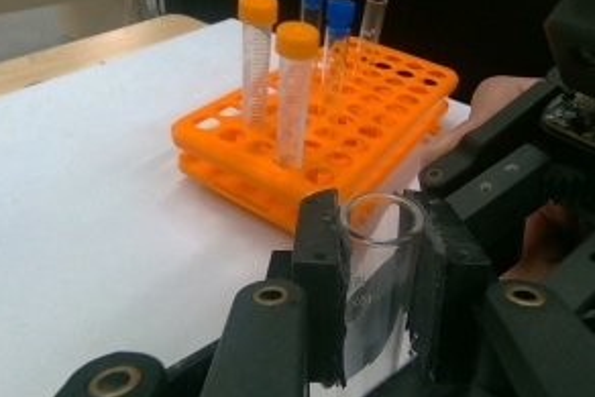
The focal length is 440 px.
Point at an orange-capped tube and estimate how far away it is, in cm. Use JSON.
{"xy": [298, 45], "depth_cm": 20.8}
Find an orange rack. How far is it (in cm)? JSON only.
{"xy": [363, 135], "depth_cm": 30.0}
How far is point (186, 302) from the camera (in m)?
0.242
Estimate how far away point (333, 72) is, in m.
0.281
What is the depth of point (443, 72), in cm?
39.1
